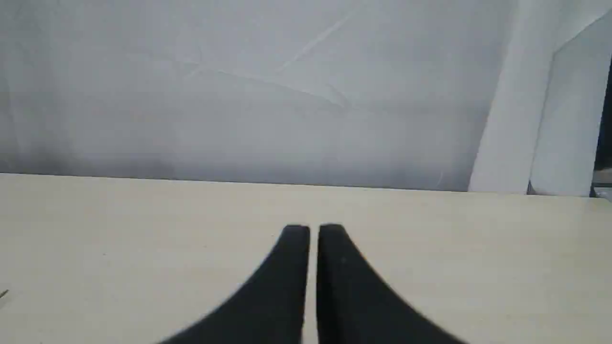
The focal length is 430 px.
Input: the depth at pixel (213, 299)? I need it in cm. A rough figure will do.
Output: Relative to the camera, pixel (213, 299) sits at a depth of 44 centimeters.
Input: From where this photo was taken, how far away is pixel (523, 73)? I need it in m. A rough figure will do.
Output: Looking through the camera, pixel (523, 73) is about 0.70 meters away.
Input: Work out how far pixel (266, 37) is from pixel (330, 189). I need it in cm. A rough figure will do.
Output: The 3D distance between pixel (266, 37) and pixel (330, 189) comes to 27 centimeters.
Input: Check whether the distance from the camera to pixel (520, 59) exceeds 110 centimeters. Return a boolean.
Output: false
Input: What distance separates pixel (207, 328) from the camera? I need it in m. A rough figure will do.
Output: Seen from the camera, pixel (207, 328) lies at a depth of 0.07 meters.
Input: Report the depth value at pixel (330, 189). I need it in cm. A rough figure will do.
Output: In camera coordinates, pixel (330, 189) has a depth of 71 centimeters.
